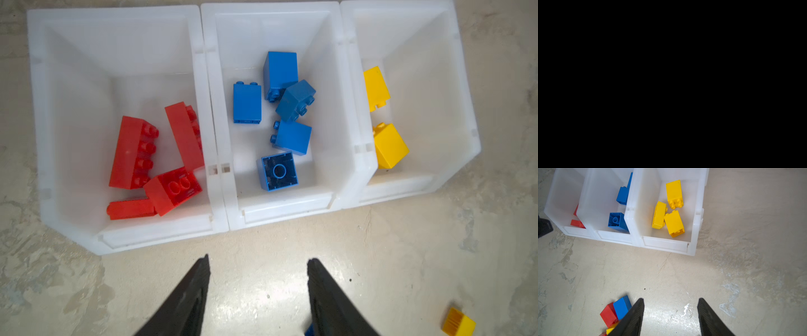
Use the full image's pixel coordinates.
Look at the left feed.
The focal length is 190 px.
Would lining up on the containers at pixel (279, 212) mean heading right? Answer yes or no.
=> yes
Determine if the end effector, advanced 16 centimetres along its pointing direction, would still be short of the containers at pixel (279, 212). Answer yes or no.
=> no
